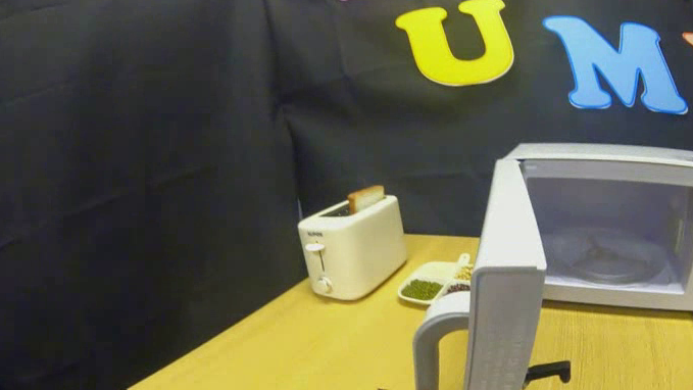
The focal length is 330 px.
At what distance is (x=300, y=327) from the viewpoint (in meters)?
0.516

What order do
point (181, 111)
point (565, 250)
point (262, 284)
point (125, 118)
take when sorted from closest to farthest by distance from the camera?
point (565, 250), point (125, 118), point (181, 111), point (262, 284)

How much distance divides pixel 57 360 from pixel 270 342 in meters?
0.582

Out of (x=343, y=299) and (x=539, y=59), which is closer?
(x=343, y=299)

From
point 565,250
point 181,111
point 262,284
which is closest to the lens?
point 565,250

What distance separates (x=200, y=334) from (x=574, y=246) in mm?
934

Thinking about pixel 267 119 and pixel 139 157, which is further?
pixel 267 119

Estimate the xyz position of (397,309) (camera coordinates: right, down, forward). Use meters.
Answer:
(0.086, 0.212, 0.511)

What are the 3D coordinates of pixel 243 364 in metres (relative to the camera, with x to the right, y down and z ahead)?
(-0.162, 0.295, 0.435)

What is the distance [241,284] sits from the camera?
35.57 inches

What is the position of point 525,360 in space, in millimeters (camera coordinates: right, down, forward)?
(70, 67, 98)

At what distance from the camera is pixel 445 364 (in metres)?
0.348

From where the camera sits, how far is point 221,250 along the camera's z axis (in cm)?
87.0

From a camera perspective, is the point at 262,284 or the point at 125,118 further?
the point at 262,284

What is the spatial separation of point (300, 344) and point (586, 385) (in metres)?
0.417

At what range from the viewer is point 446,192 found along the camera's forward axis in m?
0.899

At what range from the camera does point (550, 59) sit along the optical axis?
2.180 ft

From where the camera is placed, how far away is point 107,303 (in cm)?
60.7

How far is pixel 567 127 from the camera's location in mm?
688

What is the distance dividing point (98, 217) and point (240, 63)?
2.155 feet

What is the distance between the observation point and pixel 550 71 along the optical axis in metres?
0.675

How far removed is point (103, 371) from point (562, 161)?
104.0 cm

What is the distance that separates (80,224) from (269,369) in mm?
577
